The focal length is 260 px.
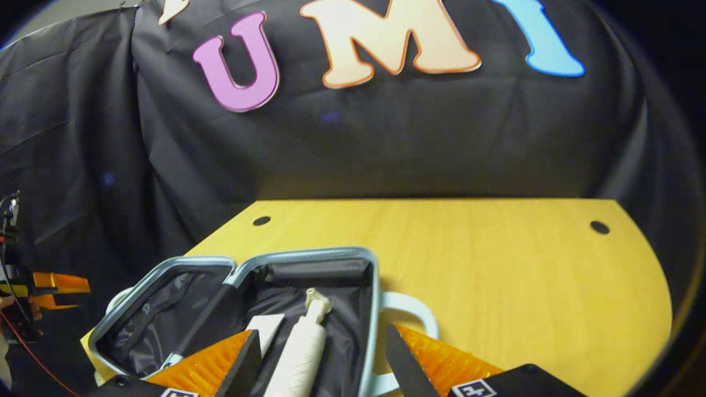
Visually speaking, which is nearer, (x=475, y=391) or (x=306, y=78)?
(x=475, y=391)

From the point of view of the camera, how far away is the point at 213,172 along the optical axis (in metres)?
0.793

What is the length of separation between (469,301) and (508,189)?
1.229 ft

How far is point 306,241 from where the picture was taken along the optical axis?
1.857 ft

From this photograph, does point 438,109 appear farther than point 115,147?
No

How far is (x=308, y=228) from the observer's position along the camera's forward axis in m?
0.618

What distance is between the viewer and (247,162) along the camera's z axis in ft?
2.426

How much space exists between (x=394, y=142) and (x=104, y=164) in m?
0.995

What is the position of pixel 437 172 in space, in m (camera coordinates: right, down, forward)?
(0.208, -0.074, 0.604)

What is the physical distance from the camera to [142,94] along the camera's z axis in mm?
681

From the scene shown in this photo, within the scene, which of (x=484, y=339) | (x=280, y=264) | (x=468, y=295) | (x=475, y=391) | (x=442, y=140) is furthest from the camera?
(x=442, y=140)

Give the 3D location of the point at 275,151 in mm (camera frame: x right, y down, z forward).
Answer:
(-216, -157, 699)

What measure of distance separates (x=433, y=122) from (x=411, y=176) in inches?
6.45

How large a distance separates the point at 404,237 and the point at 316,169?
330 millimetres

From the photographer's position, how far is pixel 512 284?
325 millimetres

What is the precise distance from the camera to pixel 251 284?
37.6 cm

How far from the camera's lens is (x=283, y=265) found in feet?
1.323

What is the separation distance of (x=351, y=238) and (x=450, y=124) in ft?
1.212

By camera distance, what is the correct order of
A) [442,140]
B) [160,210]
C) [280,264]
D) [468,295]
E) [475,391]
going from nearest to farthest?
1. [475,391]
2. [468,295]
3. [280,264]
4. [442,140]
5. [160,210]

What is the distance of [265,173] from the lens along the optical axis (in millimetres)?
745

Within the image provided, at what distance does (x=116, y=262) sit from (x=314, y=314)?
3.029ft

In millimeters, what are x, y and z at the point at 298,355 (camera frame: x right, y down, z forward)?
(-58, 205, 240)

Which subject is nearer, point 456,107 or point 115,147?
point 456,107
